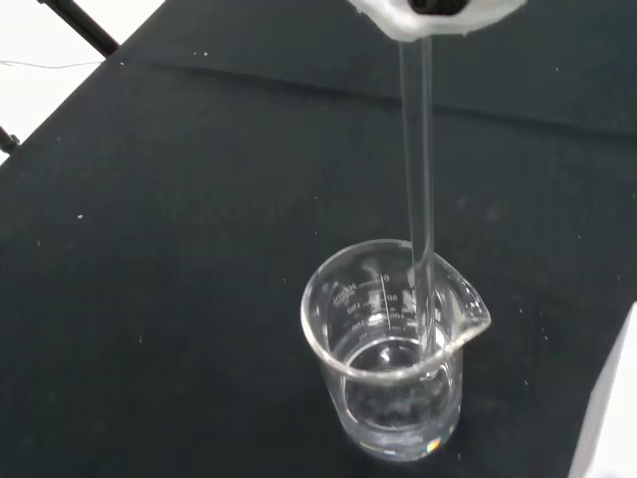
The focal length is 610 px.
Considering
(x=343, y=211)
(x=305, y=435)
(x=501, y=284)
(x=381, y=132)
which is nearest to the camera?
(x=305, y=435)

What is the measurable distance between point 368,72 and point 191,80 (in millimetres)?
157

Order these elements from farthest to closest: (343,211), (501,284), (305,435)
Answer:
1. (343,211)
2. (501,284)
3. (305,435)

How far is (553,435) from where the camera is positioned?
304 mm

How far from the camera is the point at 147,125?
0.507 metres

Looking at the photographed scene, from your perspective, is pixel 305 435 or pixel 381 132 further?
pixel 381 132

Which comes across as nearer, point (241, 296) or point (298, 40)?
point (241, 296)

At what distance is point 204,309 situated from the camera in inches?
15.09

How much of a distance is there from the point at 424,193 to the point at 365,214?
42mm

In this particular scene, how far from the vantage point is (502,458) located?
0.301 m

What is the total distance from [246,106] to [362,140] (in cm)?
11.1

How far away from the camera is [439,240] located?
1.275 ft

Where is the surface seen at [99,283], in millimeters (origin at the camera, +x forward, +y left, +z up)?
(410, 149, -29)

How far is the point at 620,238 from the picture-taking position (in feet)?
1.211

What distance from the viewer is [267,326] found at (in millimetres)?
368

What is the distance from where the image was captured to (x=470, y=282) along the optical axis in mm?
366

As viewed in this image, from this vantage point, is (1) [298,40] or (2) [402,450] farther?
(1) [298,40]

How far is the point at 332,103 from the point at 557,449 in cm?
30.3

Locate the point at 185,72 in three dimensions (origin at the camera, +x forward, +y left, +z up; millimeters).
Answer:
(546, 121, 150)

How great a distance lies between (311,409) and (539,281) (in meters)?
0.153

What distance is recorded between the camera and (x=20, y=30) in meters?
2.081

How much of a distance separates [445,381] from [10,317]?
29.6 cm

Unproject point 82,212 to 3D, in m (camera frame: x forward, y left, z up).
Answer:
(0.454, 0.177, 0.020)
